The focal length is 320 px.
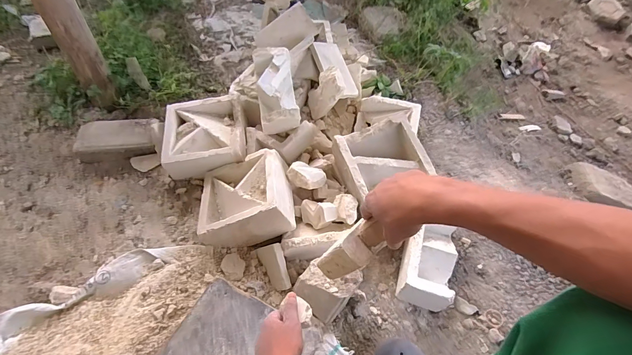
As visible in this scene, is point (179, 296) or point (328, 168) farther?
point (328, 168)

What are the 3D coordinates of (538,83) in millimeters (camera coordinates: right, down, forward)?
(1085, -458, 1573)

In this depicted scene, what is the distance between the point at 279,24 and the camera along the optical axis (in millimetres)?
990

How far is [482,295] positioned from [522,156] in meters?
0.681

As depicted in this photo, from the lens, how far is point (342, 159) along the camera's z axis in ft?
2.566

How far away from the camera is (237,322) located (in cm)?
61.0

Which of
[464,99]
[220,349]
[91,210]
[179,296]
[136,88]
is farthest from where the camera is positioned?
[464,99]

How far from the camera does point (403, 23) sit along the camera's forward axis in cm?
126.5

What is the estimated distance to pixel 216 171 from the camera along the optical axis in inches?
32.05

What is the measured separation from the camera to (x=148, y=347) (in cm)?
58.6

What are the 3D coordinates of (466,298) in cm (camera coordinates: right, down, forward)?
(33.5, 26.9, 71.8)

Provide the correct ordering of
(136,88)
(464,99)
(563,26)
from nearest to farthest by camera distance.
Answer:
(136,88) < (464,99) < (563,26)

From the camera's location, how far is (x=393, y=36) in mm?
1214

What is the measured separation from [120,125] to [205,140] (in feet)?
0.852

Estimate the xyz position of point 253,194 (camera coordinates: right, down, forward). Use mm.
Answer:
(-144, 39, 742)

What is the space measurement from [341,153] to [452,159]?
387 mm

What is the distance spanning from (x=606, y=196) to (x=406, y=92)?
2.391ft

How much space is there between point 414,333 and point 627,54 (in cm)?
202.9

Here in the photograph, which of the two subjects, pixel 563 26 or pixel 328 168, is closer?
pixel 328 168

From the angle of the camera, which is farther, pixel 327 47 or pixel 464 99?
pixel 464 99

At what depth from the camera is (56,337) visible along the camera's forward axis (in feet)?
2.012

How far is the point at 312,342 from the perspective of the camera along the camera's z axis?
23.36 inches

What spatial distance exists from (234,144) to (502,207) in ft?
2.151
